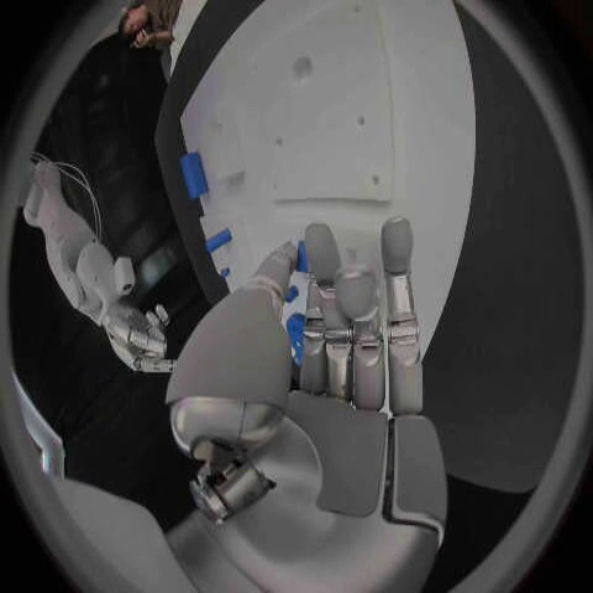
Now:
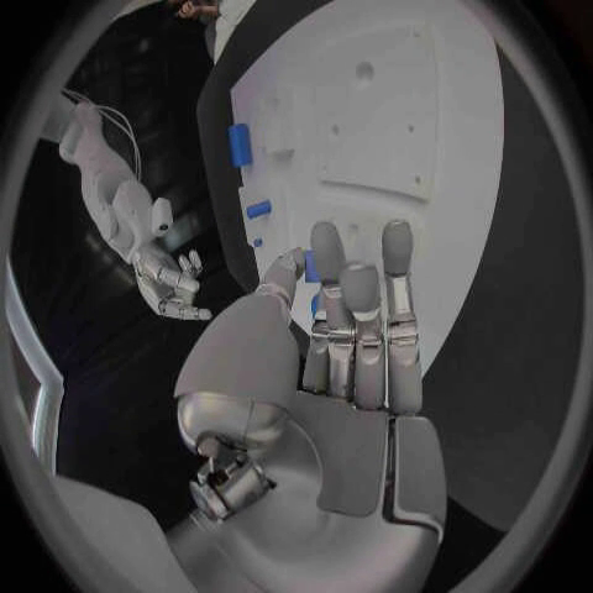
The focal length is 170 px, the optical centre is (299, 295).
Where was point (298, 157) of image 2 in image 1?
[249, 178]
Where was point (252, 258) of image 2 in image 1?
[224, 286]
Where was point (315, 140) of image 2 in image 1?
[262, 157]
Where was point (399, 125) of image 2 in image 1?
[347, 121]
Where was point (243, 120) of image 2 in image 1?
[195, 148]
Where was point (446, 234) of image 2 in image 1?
[415, 234]
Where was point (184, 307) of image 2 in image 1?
[158, 361]
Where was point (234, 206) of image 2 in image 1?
[199, 237]
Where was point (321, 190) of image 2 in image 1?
[276, 210]
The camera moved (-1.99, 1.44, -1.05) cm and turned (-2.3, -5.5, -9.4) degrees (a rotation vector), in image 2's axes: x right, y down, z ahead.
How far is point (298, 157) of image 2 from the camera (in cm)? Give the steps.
Match in image 1: (249, 178)
Lens distortion: too large to triangulate
Depth ≈ 17.4 cm
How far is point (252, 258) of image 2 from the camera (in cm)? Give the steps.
Match in image 1: (224, 286)
Lens distortion: too large to triangulate
Depth ≈ 43.3 cm
